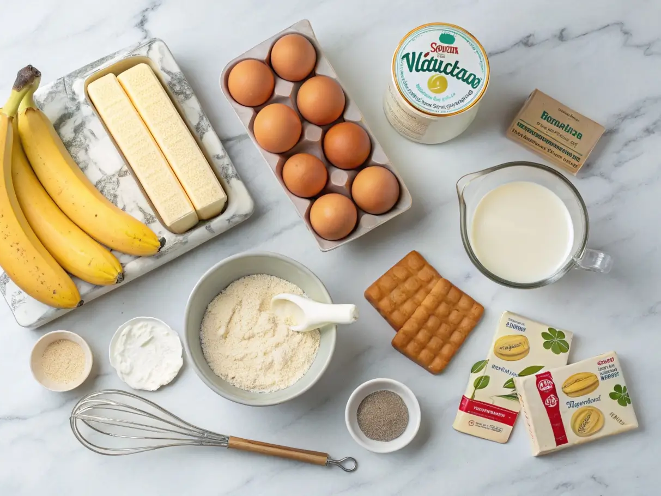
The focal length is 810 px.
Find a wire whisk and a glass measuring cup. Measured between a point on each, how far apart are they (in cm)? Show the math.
Wire whisk: at (163, 431), depth ≈ 76.7 cm
Glass measuring cup: at (556, 186), depth ≈ 74.0 cm
Difference in the image plane ≈ 43.1 cm
Depth difference = 76.7 - 74.0 = 2.7 cm
Straight-line distance = √(difference in the image plane² + depth difference²) = √(43.1² + 2.7²) = 43.2 cm
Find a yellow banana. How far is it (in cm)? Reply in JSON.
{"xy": [6, 206], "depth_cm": 70.9}
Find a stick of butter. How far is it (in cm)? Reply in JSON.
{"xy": [143, 154], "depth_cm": 73.3}
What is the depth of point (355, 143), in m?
0.71
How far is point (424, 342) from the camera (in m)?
0.76
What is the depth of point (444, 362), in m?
0.76
